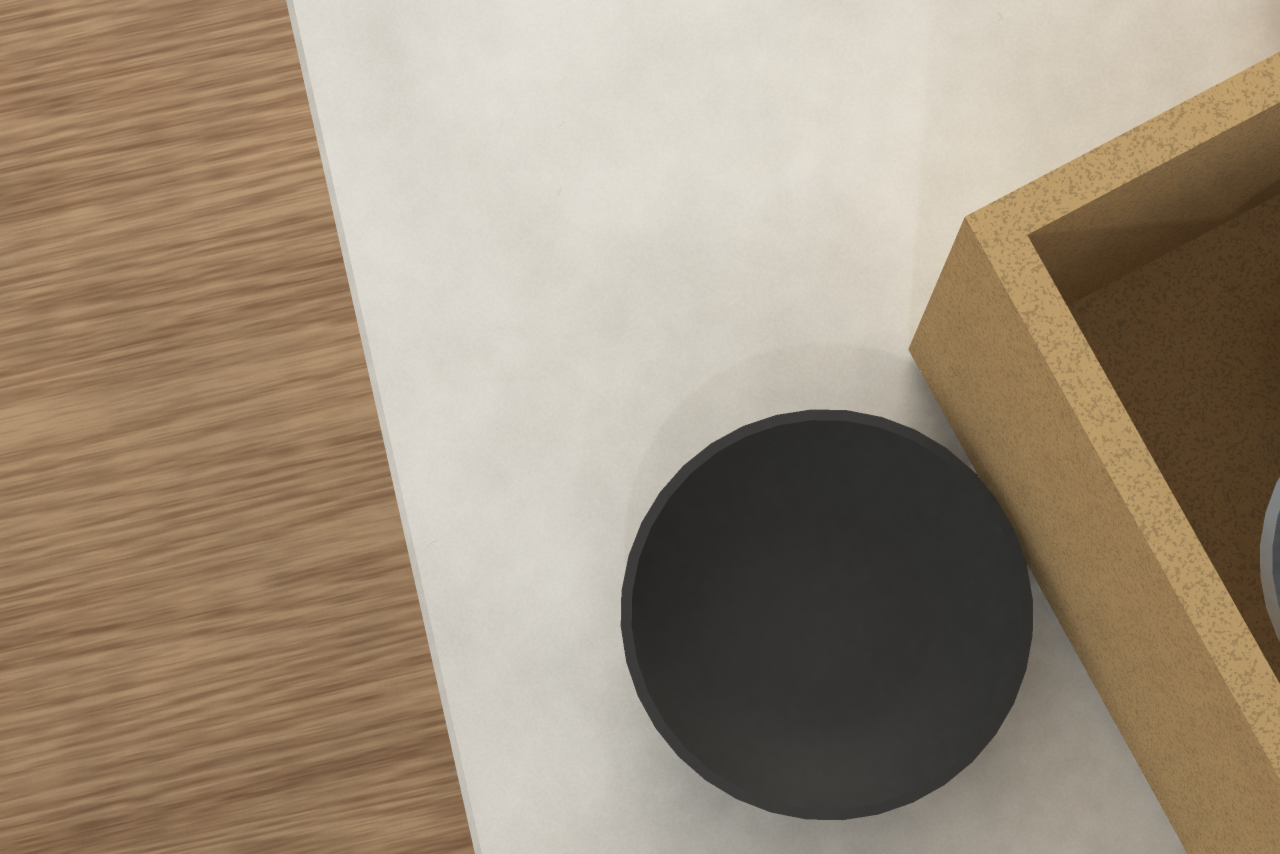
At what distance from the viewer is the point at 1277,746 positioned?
2.445 ft

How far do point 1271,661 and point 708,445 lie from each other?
0.552 ft

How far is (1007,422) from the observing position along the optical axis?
2.768 ft

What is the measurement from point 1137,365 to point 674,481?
5.41 inches

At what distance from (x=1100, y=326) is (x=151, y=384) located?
0.76 m

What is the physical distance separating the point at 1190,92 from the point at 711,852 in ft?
0.84

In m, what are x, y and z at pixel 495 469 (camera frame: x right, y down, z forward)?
(-0.041, 0.012, 0.929)

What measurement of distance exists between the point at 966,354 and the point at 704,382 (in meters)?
0.11

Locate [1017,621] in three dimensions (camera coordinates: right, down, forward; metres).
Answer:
(0.103, 0.053, 0.898)

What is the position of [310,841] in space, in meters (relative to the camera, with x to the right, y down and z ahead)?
(-0.157, 0.197, 1.566)

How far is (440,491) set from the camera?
0.93 m

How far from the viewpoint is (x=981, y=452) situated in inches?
35.54

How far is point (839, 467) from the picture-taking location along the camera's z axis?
0.92 m

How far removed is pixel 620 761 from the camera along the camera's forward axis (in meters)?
0.92

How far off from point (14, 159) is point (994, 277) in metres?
0.94

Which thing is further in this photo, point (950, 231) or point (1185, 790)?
point (950, 231)

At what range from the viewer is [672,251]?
3.081 ft

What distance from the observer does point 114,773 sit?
157.1 centimetres

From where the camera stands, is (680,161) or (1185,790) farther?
(680,161)

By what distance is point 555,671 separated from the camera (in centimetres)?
92.0
